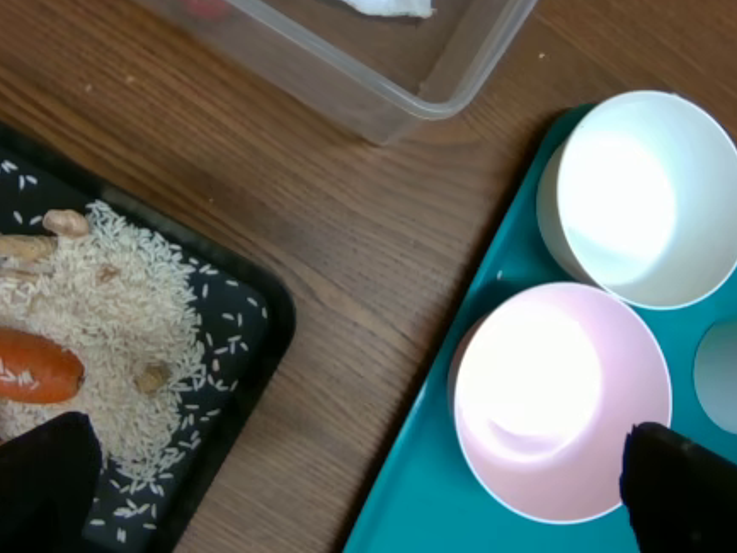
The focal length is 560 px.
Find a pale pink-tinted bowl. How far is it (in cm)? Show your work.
Location: (559, 380)
Opposite edges: (496, 497), (615, 298)
Size in the image = √((615 - 496)² + (497 - 298)²) = 232 px
True size ≈ 12.1 cm
Distance = focal length · true size / size in the image = 560 · 12.1 / 232 = 29.2 cm
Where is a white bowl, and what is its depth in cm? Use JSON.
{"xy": [645, 184], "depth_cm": 34.7}
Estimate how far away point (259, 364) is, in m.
0.29
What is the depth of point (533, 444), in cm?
32.1
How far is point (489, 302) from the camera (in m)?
0.33
